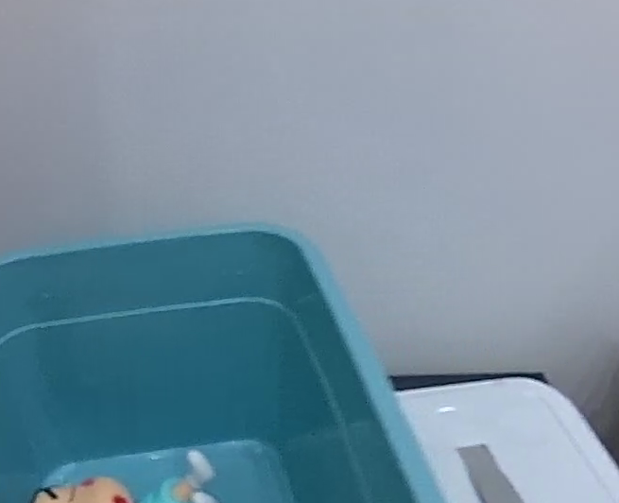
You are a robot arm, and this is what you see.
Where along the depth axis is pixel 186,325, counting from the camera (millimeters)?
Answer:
365 millimeters
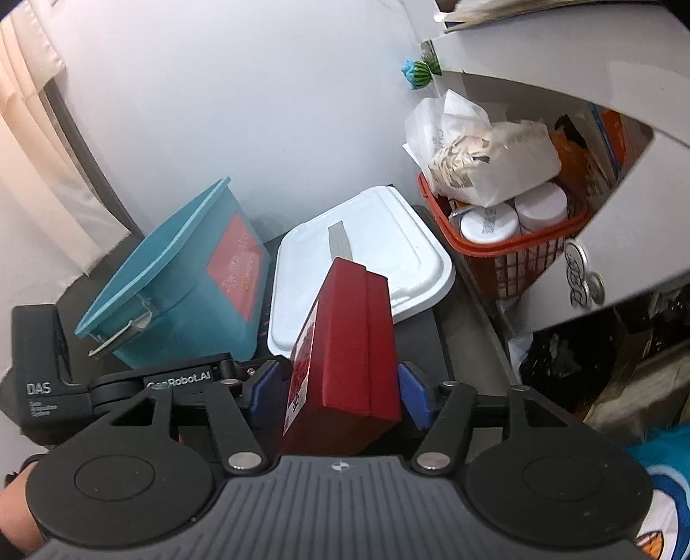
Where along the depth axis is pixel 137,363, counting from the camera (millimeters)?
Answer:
311 millimeters
